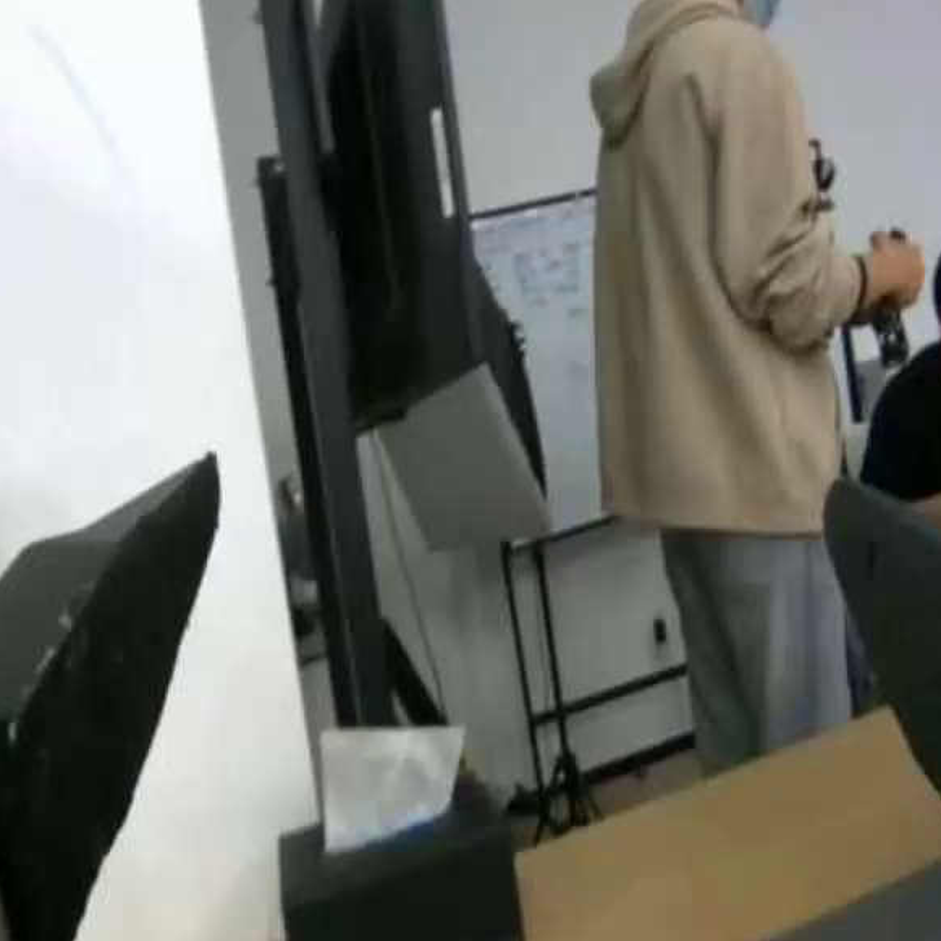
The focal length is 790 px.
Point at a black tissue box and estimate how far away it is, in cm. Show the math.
Position in the image: (408, 912)
Edge pixels: (286, 937), (514, 858)
Span in pixels = √((514 - 286)² + (937 - 858)²) = 241 px
True span ≈ 19.6 cm
Depth = focal length × true span / span in pixels = 790 × 19.6 / 241 = 64.2 cm
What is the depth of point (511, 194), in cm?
314.3
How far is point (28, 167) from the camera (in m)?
0.745
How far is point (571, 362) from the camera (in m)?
2.947
